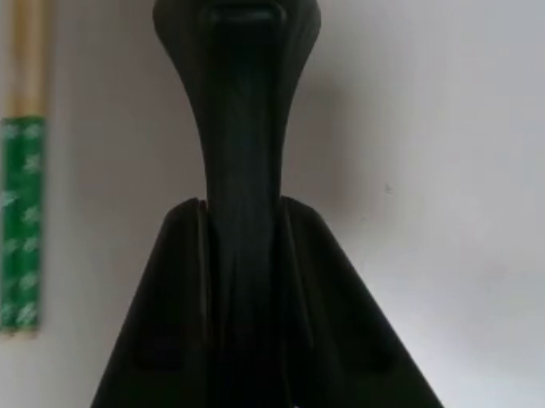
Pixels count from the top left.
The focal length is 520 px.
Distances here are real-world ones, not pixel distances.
Euclidean distance pixel (447, 343) to pixel (146, 199): 12.6 cm
depth gap pixel (447, 343) vs pixel (146, 199): 2.9 cm
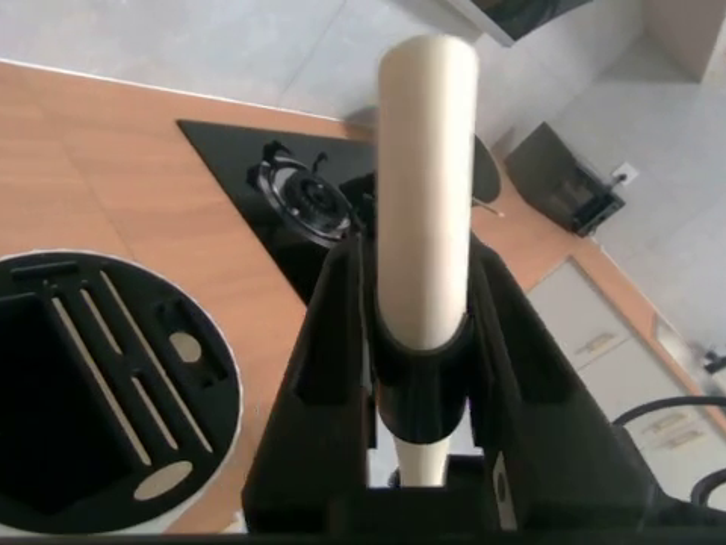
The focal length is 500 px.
Euclidean distance pixel (144, 220) to pixel (623, 143): 209.8 cm
depth gap pixel (663, 186) vs pixel (144, 220): 145.4 cm
